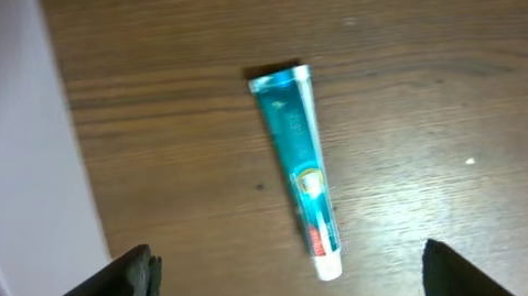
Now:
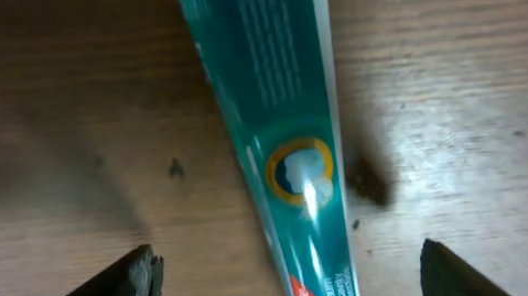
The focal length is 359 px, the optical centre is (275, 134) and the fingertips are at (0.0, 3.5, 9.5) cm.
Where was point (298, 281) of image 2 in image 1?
[311, 226]
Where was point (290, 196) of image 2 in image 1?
[307, 189]
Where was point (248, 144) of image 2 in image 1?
[291, 172]
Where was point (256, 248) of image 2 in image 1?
[292, 222]
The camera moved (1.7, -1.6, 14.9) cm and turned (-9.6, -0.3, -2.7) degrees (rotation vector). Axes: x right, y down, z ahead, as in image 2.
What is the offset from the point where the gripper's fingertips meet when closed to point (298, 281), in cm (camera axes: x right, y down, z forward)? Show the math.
In image 1: (311, 226)
Lens distortion: small
With the camera's turn undone = (311, 226) rotated by (9.6, 0.3, 2.7) degrees = (309, 166)
Disparity in y = 166 - 281 = -115 px
Pixels from centre = 166 - 134 = 32 px
Depth = (focal length · move down - pixels from centre · move ahead) / disparity = (359 · (-1.6) - 32 · 14.9) / (-115) = (-574.4 - 476.8) / (-115) = -1051.2 / (-115) = 9.1 cm
Right of the camera = (x - centre x) · depth / focal length = (298 - 275) · 9.1 / 359 = 0.6 cm
Down from the camera = (y - centre y) · depth / focal length = (281 - 134) · 9.1 / 359 = 3.7 cm
Offset = (right, down, depth) - fingertips = (0.6, 3.7, 9.1) - (0.0, 3.5, 9.5) = (0.6, 0.2, -0.4) cm
Would the fingertips close on that exact spot? yes
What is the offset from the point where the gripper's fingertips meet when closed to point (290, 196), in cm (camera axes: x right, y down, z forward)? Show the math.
In image 1: (307, 189)
Lens distortion: small
With the camera's turn undone = (307, 189) rotated by (9.6, 0.3, 2.7) degrees = (307, 130)
Disparity in y = 130 - 196 = -66 px
Pixels from centre = 130 - 134 = -4 px
Depth = (focal length · move down - pixels from centre · move ahead) / disparity = (359 · (-1.6) - (-4) · 14.9) / (-66) = (-574.4 - (-59.6)) / (-66) = -514.8 / (-66) = 7.8 cm
Right of the camera = (x - centre x) · depth / focal length = (290 - 275) · 7.8 / 359 = 0.3 cm
Down from the camera = (y - centre y) · depth / focal length = (196 - 134) · 7.8 / 359 = 1.3 cm
Offset = (right, down, depth) - fingertips = (0.3, 1.3, 7.8) - (0.0, 3.5, 9.5) = (0.3, -2.2, -1.7) cm
Would the fingertips close on that exact spot? no
